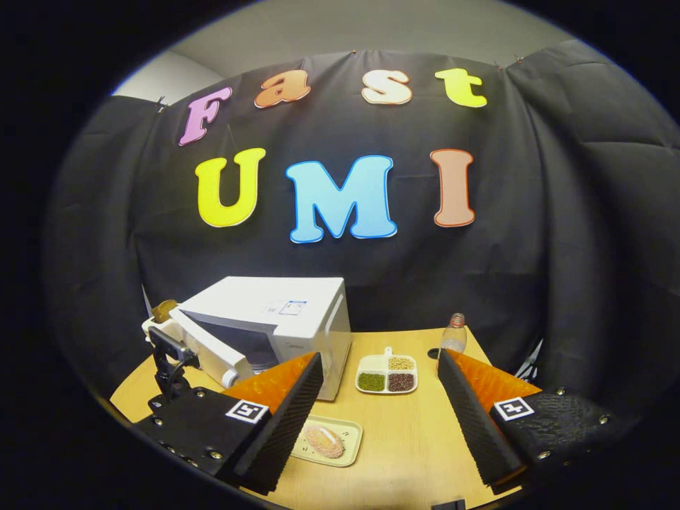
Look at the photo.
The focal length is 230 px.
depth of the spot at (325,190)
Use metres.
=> 0.715 m, roughly.
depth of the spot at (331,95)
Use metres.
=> 0.650 m, roughly.
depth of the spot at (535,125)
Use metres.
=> 0.470 m, roughly.
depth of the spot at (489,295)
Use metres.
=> 0.672 m, roughly.
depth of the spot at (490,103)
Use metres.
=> 0.537 m, roughly.
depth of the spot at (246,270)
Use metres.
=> 0.795 m, roughly.
